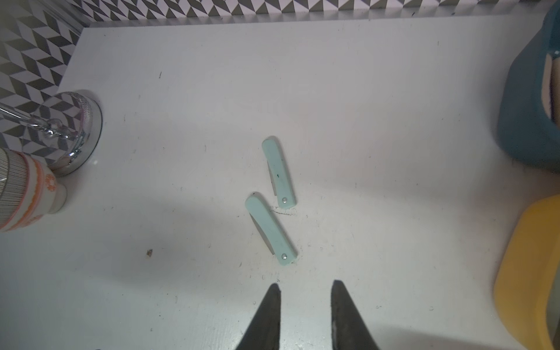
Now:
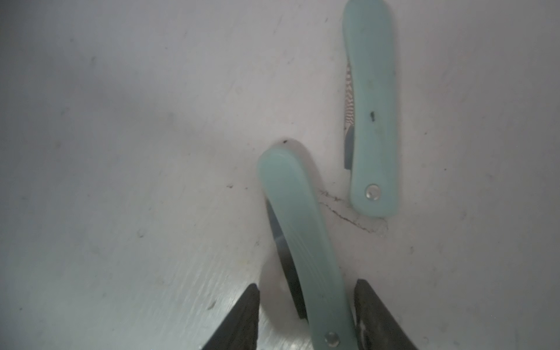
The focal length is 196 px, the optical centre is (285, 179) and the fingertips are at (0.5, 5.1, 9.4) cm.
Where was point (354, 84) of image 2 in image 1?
[270, 167]
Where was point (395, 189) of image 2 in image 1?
[291, 196]
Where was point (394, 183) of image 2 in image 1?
[291, 194]
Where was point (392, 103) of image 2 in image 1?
[284, 169]
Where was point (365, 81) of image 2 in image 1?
[272, 165]
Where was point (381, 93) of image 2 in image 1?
[279, 167]
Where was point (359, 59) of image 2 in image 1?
[269, 159]
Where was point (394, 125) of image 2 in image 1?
[286, 176]
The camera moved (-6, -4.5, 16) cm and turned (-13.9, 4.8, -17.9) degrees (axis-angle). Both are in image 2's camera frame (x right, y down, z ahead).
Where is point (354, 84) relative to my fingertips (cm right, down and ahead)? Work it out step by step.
Match in image 1: (270, 167)
Lens distortion: small
Corrected for the turn = (270, 167) rotated by (13.9, -4.8, 17.9) degrees = (265, 111)
Disparity in x = 265 - 354 = -89 px
Pixels from centre = 265 - 285 = -20 px
Depth = (focal length * move right - pixels from centre * move ahead) / disparity = (196 * (-6) - (-20) * 16) / (-89) = (-1176 - (-320)) / (-89) = -856 / (-89) = 9.6 cm
Right of the camera: about 3.4 cm
Down from the camera: about -4.4 cm
Offset = (right, down, depth) - fingertips = (3.4, -4.4, 9.6) - (0.5, 5.1, 9.4) = (2.9, -9.5, 0.2) cm
Between the fingers? no
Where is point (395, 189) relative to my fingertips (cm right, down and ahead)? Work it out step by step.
Match in image 1: (291, 196)
Lens distortion: small
Corrected for the turn = (291, 196) rotated by (13.9, -4.8, 17.9) degrees = (277, 147)
Disparity in x = 277 - 395 = -118 px
Pixels from centre = 277 - 285 = -8 px
Depth = (focal length * move right - pixels from centre * move ahead) / disparity = (196 * (-6) - (-8) * 16) / (-118) = (-1176 - (-128)) / (-118) = -1048 / (-118) = 8.9 cm
Right of the camera = (x - centre x) * depth / focal length = (395 - 285) * 8.9 / 196 = 5.0 cm
Down from the camera = (y - centre y) * depth / focal length = (189 - 179) * 8.9 / 196 = 0.5 cm
Offset = (right, down, depth) - fingertips = (5.0, 0.5, 8.9) - (0.5, 5.1, 9.4) = (4.5, -4.6, -0.5) cm
Between the fingers? no
